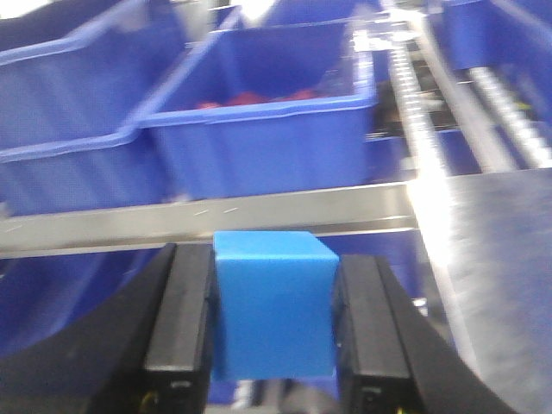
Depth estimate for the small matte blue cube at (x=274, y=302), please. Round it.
The range from the camera to the small matte blue cube at (x=274, y=302) is 5 in.

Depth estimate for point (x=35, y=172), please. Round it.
The range from the camera to point (x=35, y=172) is 30 in.

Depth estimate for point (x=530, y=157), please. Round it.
The range from the camera to point (x=530, y=157) is 27 in.

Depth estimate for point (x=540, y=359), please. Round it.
The range from the camera to point (x=540, y=359) is 14 in.

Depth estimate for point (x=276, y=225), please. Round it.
The range from the camera to point (x=276, y=225) is 30 in.

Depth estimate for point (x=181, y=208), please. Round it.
The range from the camera to point (x=181, y=208) is 30 in.

